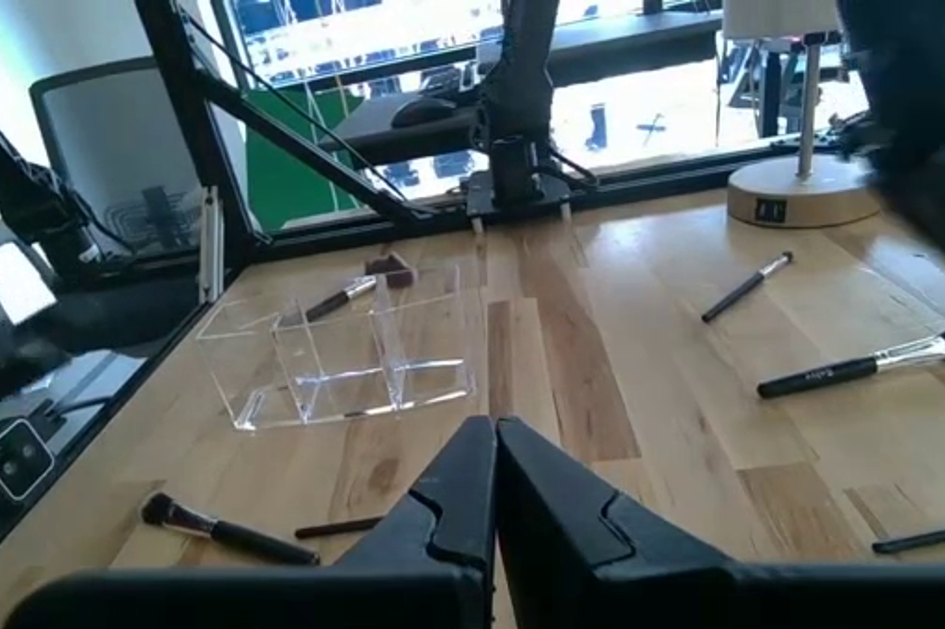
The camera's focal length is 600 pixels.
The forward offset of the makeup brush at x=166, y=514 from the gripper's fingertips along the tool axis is 21cm.
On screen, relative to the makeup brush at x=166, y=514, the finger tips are higher.
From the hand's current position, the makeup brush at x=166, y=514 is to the left.
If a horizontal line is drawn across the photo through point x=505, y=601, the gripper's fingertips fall above it.
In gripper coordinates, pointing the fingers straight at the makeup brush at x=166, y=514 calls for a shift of 18cm to the left and 18cm down.
